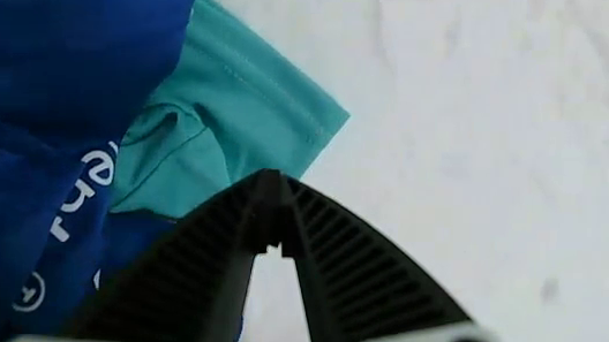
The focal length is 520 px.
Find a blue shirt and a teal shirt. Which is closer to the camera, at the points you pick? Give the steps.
Blue shirt: at (29, 67), depth ~ 14.0 cm
Teal shirt: at (237, 124), depth ~ 18.9 cm
Depths: 14.0 < 18.9
Closer: blue shirt
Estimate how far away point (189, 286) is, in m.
0.092
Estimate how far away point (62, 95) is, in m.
0.147
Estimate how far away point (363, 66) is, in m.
0.190
